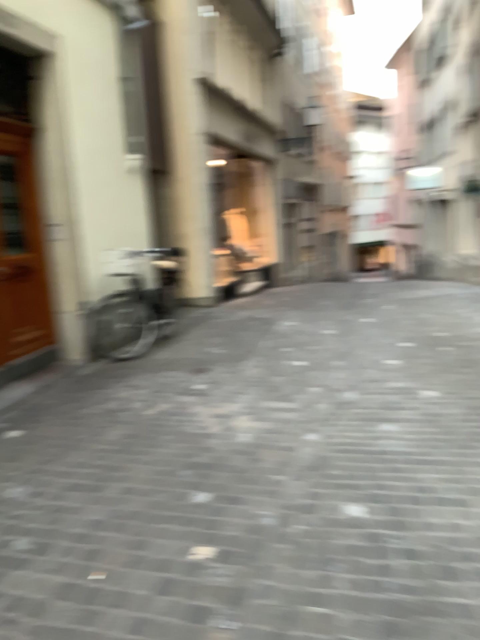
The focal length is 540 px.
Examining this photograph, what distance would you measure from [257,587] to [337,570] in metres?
0.33

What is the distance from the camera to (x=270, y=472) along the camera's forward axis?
2.97m

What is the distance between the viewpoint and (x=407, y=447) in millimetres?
3158

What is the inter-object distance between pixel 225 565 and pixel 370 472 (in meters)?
1.04

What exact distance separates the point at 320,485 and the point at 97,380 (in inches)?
103

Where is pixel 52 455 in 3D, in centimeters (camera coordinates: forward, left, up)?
(327, 114, -83)

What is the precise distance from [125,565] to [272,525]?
26.5 inches

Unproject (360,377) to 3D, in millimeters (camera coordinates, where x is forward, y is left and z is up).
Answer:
(4559, -1006, -502)

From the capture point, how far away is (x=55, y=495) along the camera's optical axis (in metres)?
2.80

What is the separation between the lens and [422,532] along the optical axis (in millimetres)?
2334

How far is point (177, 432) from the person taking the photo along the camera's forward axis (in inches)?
140

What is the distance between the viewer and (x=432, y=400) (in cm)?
391

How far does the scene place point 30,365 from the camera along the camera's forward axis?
498 cm

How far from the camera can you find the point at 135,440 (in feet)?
11.3

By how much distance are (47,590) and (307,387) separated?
268 cm

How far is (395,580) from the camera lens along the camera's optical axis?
2064mm

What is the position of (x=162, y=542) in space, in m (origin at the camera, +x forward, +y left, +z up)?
(2.37, 0.34, -0.98)
